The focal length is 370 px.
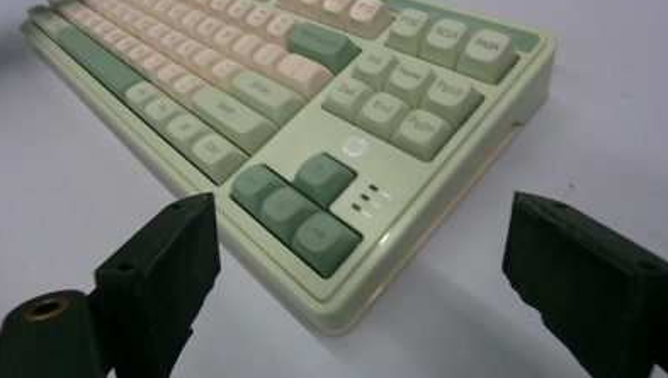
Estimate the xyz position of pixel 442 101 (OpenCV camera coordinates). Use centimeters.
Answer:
(4.2, -3.4, 14.2)

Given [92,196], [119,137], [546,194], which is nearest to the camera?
[546,194]

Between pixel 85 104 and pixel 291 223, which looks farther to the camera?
pixel 85 104

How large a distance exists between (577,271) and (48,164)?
0.267 meters

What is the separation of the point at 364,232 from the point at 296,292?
0.100 ft

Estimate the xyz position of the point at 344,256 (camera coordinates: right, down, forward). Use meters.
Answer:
(0.003, 0.023, 0.125)

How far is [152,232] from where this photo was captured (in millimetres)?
75

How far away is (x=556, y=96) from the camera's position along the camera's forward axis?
18.0cm

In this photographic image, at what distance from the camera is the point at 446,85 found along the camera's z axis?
14.5 cm

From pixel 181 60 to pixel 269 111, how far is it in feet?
0.268

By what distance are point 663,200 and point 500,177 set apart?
0.057 meters

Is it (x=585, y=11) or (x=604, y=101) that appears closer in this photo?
(x=604, y=101)

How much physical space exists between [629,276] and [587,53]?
0.580 ft

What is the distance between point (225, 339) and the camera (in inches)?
5.46

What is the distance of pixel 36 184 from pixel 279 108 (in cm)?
16.0

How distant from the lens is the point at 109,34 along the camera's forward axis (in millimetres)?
239

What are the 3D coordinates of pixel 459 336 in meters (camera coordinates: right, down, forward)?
(0.043, 0.050, 0.126)

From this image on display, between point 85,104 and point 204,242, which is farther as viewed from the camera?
point 85,104

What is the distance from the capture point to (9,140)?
243 millimetres

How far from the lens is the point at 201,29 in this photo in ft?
0.708

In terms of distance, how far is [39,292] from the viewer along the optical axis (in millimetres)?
166

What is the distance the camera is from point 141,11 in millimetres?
260

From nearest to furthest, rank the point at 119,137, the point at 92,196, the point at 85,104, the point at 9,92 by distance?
the point at 92,196
the point at 119,137
the point at 85,104
the point at 9,92
